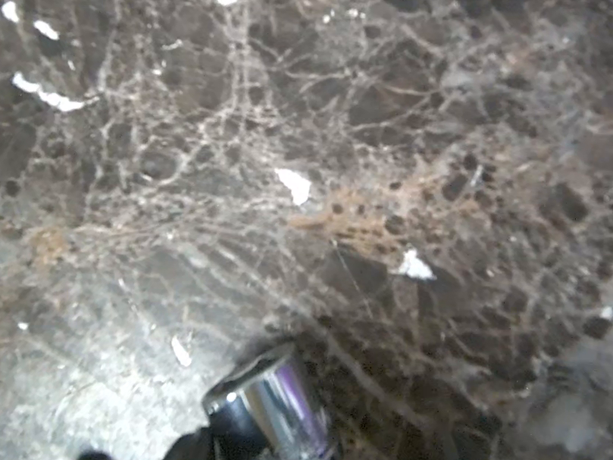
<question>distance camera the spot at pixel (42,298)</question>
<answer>About 11.3 cm</answer>
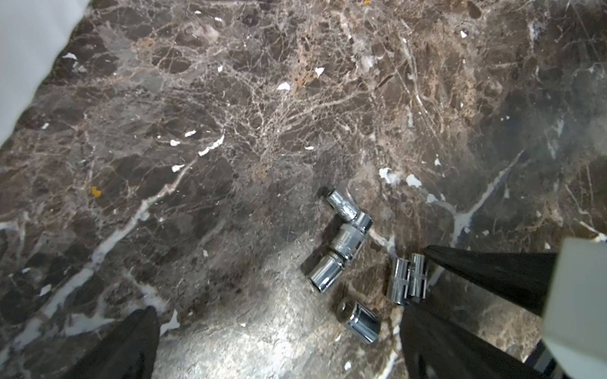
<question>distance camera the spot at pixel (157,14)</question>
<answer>About 13.9 cm</answer>
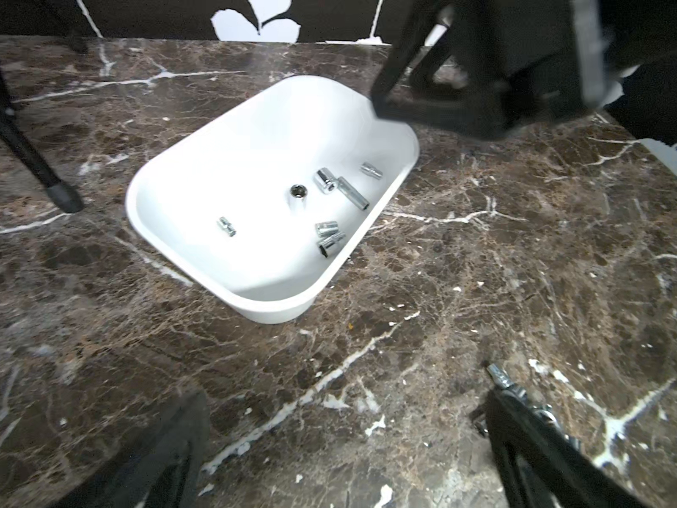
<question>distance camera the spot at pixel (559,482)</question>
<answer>About 6.4 cm</answer>
